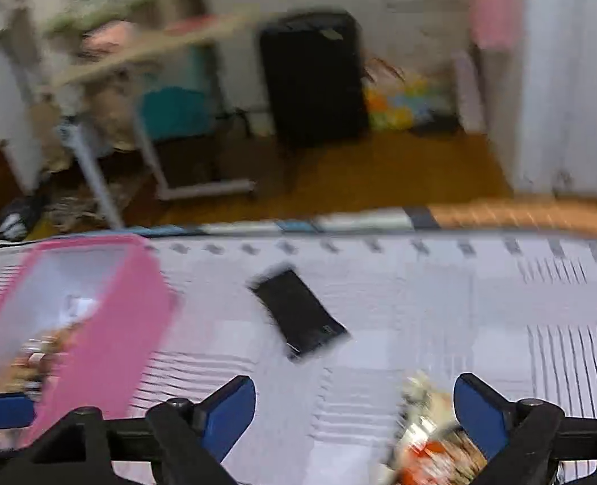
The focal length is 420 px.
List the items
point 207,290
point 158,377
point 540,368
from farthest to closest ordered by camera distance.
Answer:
point 207,290 → point 158,377 → point 540,368

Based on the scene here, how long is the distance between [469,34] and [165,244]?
1558 mm

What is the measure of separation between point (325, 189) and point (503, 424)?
1.383 meters

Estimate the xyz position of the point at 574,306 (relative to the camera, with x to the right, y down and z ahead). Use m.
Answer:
(0.282, 0.060, 0.366)

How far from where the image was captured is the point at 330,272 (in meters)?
0.490

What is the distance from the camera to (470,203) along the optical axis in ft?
4.141

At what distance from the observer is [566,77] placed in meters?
0.995

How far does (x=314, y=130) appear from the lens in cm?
164.9

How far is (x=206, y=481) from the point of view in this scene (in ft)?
0.205

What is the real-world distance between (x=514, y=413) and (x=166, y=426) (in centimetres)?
8.1

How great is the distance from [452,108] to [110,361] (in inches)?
67.99

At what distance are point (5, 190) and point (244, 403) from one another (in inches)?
61.93

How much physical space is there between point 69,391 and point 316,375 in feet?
0.759

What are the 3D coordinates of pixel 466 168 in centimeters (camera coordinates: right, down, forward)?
(58.7, -27.3, 141.8)

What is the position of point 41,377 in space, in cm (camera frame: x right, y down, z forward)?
(-29.1, 13.8, 39.3)

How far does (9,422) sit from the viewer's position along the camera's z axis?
175 mm

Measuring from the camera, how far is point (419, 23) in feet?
5.057

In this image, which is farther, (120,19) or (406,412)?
(120,19)

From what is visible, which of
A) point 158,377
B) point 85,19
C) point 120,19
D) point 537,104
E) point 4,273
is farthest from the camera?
point 120,19

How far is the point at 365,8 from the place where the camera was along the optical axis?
1522 mm

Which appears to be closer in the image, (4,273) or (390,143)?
(4,273)

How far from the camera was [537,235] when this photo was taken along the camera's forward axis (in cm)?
45.9

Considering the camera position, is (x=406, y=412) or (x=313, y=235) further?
(x=313, y=235)
